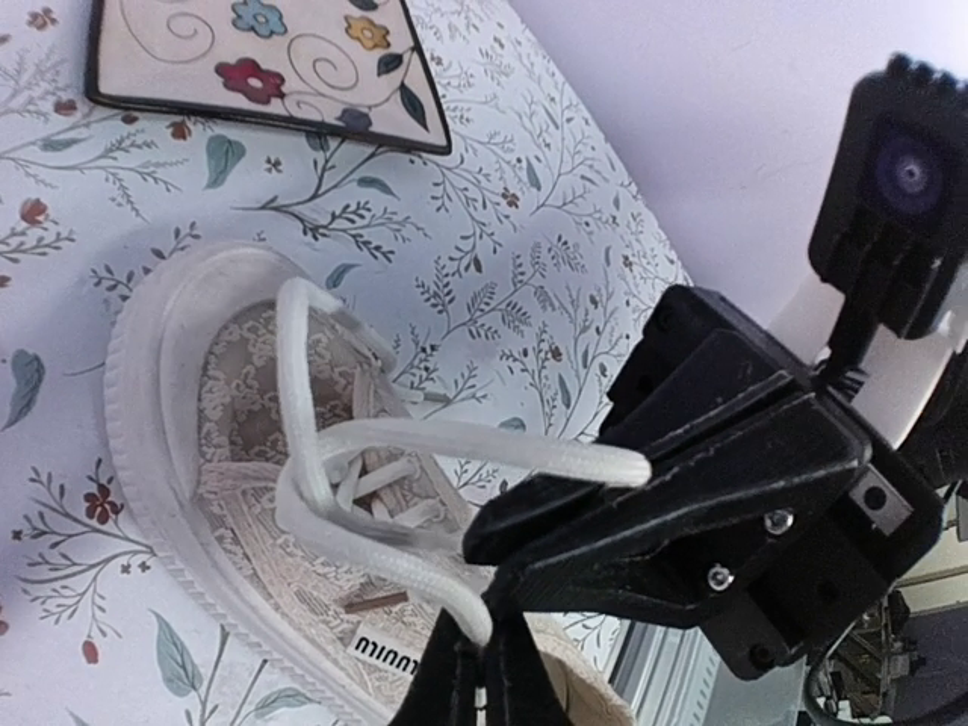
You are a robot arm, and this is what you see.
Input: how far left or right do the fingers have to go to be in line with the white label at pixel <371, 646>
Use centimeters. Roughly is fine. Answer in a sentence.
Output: The left/right gap between the gripper fingers and the white label at pixel <371, 646> measures 3 centimeters left.
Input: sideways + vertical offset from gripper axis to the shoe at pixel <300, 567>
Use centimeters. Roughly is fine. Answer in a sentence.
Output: The sideways and vertical offset from the gripper's axis to the shoe at pixel <300, 567> is 5 centimeters left and 2 centimeters down.
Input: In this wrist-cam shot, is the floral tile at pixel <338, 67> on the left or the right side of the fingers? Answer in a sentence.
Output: Relative to the end effector, the floral tile at pixel <338, 67> falls on the left.
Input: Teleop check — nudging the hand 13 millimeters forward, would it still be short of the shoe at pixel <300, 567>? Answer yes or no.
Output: yes
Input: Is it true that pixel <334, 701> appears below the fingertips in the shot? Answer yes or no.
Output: Yes.
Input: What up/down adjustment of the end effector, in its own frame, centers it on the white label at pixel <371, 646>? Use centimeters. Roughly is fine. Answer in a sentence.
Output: The TCP, moving up or down in the gripper's frame to center on the white label at pixel <371, 646>, needs to go 4 centimeters down.
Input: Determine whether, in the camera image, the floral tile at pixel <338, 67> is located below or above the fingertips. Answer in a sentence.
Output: The floral tile at pixel <338, 67> appears above the fingertips in the camera image.
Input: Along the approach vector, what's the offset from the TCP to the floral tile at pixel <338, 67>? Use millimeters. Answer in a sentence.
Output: Along the gripper's pointing direction, the floral tile at pixel <338, 67> lies ahead of the fingertips by 243 millimeters.
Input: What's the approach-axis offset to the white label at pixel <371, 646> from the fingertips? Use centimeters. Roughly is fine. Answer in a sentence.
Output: Ignoring sideways offset, the white label at pixel <371, 646> is ahead of the fingertips along the approach axis by 2 centimeters.
